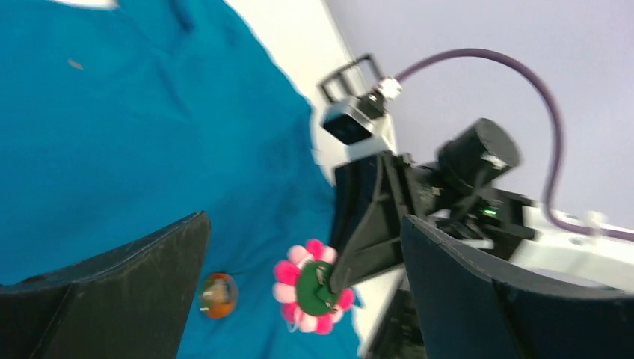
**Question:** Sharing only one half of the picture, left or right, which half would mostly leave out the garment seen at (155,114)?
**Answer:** right

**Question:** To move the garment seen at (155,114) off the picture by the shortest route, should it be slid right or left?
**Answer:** left

